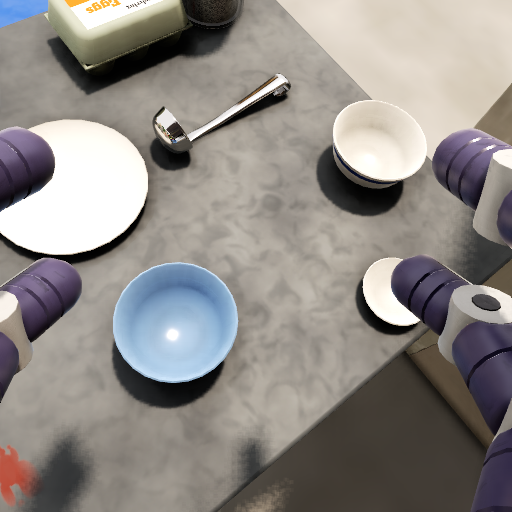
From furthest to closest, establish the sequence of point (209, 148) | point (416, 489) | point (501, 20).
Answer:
point (501, 20) → point (416, 489) → point (209, 148)

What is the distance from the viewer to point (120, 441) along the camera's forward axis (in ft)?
1.444

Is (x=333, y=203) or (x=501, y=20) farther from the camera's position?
(x=501, y=20)

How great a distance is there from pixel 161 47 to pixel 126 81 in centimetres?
7.6

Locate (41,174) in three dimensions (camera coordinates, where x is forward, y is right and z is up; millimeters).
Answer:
(174, -80, 31)

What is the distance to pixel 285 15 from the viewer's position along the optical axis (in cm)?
69.2

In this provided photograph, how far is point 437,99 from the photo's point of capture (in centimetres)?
165.8

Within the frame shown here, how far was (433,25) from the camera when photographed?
1809mm

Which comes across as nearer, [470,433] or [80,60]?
[80,60]

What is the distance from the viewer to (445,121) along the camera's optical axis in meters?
1.623

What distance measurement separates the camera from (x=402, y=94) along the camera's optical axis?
164.6 cm

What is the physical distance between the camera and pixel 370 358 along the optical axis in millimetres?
504

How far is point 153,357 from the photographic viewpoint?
0.461 metres

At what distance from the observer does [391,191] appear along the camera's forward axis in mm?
593

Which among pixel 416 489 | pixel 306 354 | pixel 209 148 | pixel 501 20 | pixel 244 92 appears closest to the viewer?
pixel 306 354

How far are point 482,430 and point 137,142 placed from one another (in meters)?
1.097

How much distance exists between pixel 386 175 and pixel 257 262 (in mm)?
207

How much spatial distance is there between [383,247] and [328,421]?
75.2 cm

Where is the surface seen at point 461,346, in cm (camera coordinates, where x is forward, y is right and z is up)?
(17.4, 7.7, -3.4)

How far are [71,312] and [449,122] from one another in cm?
152.7

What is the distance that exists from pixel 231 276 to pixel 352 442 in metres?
0.827

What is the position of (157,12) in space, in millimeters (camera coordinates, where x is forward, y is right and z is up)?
(571, -121, 299)

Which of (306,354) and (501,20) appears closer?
(306,354)
